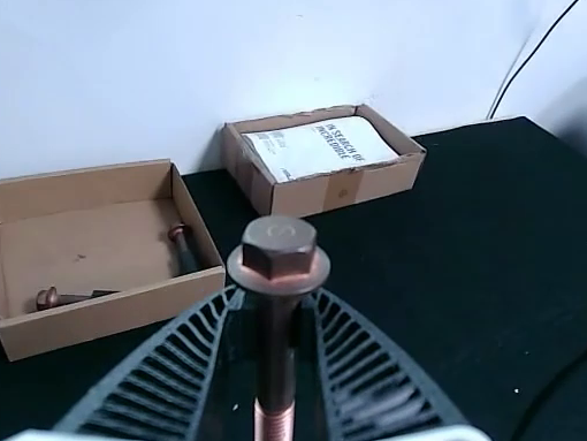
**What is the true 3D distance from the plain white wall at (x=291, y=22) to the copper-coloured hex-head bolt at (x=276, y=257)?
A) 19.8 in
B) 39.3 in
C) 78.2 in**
A)

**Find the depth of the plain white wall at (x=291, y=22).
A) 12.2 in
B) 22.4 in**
B)

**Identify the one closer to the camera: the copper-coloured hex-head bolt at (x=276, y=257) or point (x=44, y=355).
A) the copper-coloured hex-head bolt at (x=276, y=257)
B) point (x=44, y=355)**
A)

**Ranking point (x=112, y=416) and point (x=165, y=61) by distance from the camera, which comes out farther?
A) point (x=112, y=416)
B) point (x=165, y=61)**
B)

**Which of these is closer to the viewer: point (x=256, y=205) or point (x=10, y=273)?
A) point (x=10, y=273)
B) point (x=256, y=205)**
A)

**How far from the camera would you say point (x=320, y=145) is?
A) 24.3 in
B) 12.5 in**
A)

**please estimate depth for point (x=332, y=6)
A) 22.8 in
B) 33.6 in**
A)

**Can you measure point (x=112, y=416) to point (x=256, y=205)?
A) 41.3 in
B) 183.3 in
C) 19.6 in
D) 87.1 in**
C)

